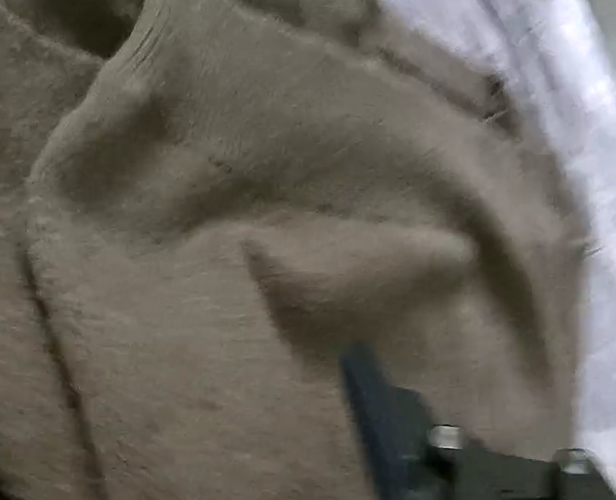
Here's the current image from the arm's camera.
sensor-to-point [119, 138] distance (meters)	0.125
nearer of point [445, 163] and point [111, 440]	point [111, 440]
pixel of the fuzzy olive-brown knit garment	[215, 202]
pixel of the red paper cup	No red paper cup in view.
